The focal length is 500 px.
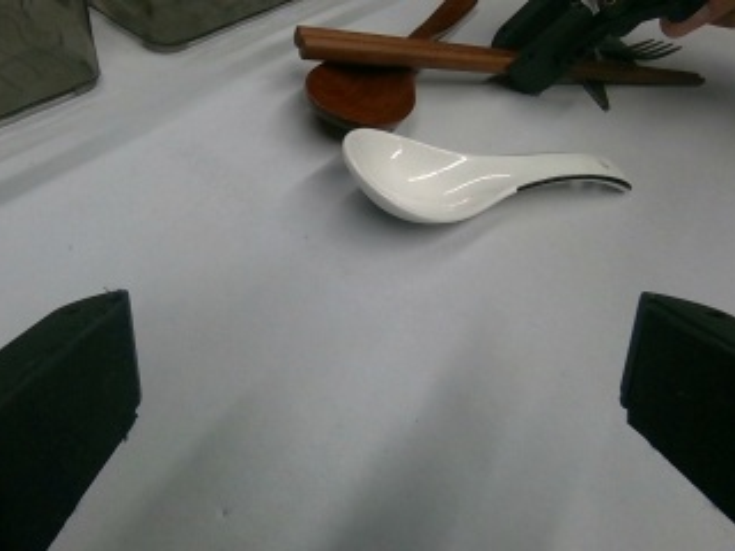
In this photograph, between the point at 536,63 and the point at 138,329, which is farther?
the point at 536,63

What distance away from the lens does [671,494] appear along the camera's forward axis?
14.1 cm

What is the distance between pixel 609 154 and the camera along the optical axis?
0.780 ft

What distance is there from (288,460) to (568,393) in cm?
8.6

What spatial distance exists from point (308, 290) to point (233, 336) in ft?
0.090

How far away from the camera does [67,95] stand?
0.174m

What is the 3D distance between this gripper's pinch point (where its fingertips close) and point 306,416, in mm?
37

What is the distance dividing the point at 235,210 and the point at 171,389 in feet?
0.213

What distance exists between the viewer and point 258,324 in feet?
0.459

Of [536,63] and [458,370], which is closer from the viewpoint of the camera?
[458,370]

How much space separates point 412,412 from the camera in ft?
0.445

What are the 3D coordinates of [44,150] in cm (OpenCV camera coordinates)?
(-10.8, -4.2, 15.9)

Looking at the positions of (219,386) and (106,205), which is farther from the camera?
(106,205)

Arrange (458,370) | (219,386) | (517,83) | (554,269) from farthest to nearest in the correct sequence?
(517,83)
(554,269)
(458,370)
(219,386)

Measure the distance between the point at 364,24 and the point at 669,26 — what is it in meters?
0.144

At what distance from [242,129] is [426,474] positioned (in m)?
0.137

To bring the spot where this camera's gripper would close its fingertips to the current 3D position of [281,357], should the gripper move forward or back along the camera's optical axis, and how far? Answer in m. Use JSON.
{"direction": "forward", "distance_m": 0.022}

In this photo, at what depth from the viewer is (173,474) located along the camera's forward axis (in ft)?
0.366

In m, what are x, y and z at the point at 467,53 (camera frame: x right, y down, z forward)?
(0.045, -0.101, 0.230)

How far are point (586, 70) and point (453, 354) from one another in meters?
0.197

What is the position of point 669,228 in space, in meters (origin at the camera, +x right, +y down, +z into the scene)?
(0.125, -0.020, 0.214)

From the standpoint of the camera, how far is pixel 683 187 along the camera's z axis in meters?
0.236

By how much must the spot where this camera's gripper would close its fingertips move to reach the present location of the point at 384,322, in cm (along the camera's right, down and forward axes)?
(0.3, 0.7, 3.7)

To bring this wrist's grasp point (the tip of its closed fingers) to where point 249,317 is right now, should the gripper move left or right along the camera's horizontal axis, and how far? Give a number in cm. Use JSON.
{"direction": "left", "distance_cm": 3.6}

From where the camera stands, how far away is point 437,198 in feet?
0.560

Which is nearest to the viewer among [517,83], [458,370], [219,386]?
[219,386]

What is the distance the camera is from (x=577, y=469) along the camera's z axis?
0.138 meters
